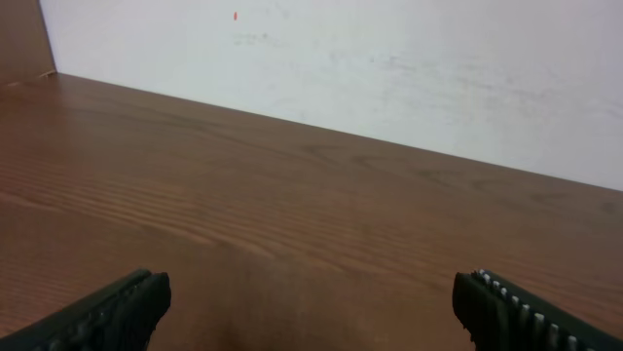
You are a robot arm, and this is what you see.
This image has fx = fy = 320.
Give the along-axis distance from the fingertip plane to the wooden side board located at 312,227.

0.249 m from the fingertips.

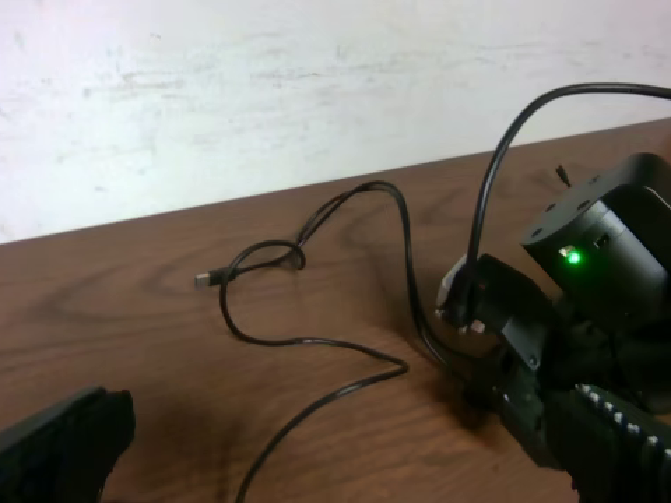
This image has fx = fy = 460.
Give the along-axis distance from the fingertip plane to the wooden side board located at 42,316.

0.258 m from the fingertips.

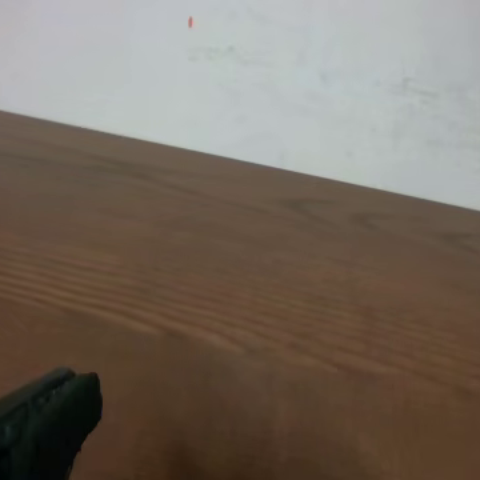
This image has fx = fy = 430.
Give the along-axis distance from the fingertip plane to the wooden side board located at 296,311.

0.248 m from the fingertips.

